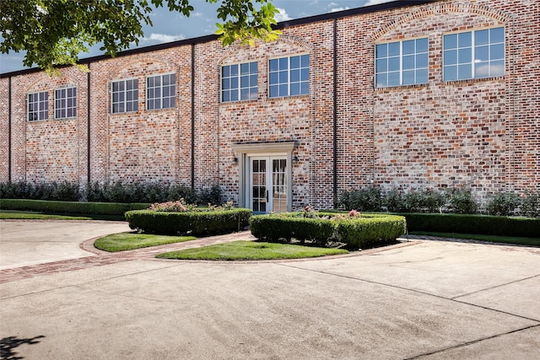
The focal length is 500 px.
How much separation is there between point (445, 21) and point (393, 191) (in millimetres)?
5891

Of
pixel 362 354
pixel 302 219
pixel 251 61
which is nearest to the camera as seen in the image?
pixel 362 354

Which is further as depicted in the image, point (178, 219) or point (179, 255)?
point (178, 219)

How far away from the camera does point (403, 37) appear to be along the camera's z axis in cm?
1720

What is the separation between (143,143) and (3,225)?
7.23 metres

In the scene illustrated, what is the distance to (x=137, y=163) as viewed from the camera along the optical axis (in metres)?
23.5

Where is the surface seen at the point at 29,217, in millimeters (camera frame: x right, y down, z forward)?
(-9969, 1571, 20594)

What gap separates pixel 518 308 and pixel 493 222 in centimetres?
825

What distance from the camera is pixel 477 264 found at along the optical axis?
9.70 meters

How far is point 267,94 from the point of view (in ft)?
65.5

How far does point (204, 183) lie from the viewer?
2133cm

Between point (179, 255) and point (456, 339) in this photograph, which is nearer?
point (456, 339)

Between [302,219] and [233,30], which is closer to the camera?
[233,30]

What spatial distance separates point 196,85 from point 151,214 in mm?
8867

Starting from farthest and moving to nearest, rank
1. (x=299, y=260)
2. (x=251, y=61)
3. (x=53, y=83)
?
(x=53, y=83) > (x=251, y=61) > (x=299, y=260)

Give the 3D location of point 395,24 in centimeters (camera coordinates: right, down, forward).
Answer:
(436, -540, 1731)

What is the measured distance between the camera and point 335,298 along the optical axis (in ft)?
22.7

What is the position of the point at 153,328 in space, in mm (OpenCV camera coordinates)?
(-1314, 1682, 5637)

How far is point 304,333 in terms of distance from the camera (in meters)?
5.46

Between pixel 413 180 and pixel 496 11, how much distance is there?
588 centimetres

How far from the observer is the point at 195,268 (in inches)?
362

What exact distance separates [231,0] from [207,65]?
14944 millimetres

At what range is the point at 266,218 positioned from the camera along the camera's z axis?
12.7m
